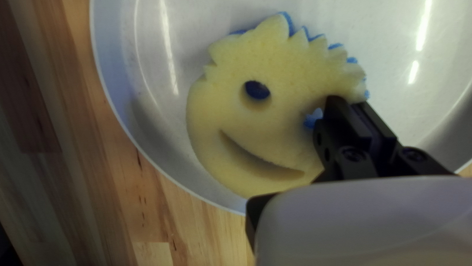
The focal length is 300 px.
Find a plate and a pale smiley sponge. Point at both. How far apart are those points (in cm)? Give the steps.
Plate: pixel (407, 9), depth ≈ 17.4 cm
Pale smiley sponge: pixel (250, 137), depth ≈ 16.7 cm
Difference across the image ≈ 11.6 cm
Depth difference = 17.4 - 16.7 = 0.7 cm
Distance = sqrt(difference across the image^2 + depth difference^2) = sqrt(11.6^2 + 0.7^2) = 11.6 cm
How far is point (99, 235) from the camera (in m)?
0.277
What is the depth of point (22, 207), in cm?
26.7
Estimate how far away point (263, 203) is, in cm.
9.8
